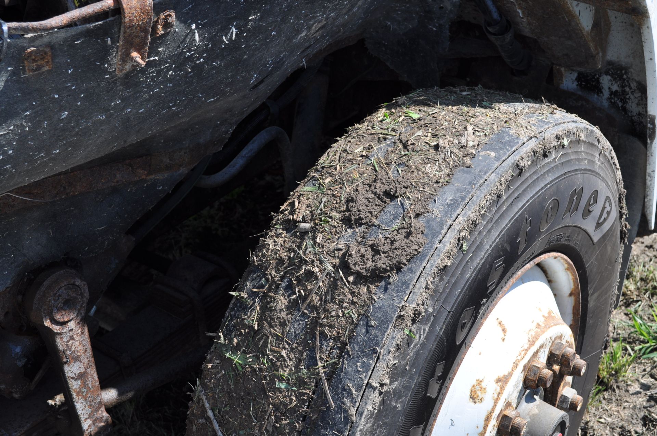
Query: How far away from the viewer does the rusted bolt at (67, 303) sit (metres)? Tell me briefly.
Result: Its depth is about 1.29m.
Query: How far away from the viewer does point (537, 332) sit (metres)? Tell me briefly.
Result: Its depth is about 1.45m.
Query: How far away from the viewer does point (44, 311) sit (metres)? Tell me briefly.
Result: Its depth is about 1.26m.
